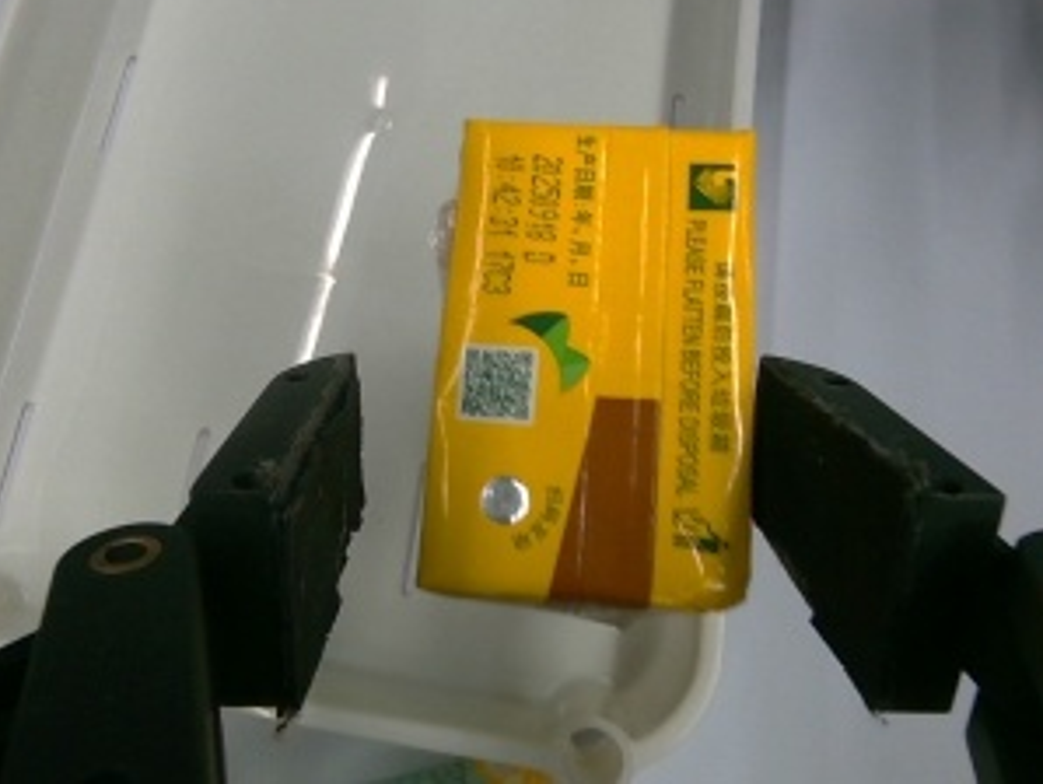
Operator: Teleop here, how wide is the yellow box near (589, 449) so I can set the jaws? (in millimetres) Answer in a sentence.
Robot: The breadth of the yellow box near (589, 449) is about 39 mm.
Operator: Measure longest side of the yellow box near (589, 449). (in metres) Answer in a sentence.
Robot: At its longest, the yellow box near (589, 449) measures roughly 0.061 m.
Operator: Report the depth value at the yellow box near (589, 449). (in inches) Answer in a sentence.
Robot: The z-distance from the camera to the yellow box near (589, 449) is 3.7 in.
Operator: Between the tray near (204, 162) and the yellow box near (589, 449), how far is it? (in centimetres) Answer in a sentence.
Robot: In the real scene, the yellow box near (589, 449) and the tray near (204, 162) are separated by 18.7 cm, point to point.
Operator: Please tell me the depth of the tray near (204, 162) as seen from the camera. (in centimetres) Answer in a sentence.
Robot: The tray near (204, 162) is at a depth of 23.4 cm.
